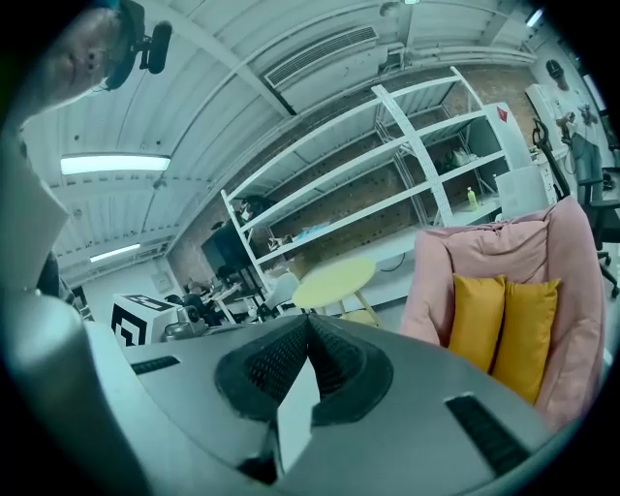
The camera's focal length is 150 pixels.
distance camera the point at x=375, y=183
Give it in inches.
around 64.8 in
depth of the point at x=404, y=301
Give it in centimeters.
around 125.1 cm
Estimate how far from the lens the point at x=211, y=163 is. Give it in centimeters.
around 206.0 cm
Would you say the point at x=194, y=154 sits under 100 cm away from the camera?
no
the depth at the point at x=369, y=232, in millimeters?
around 1811 mm
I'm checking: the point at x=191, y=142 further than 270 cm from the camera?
no
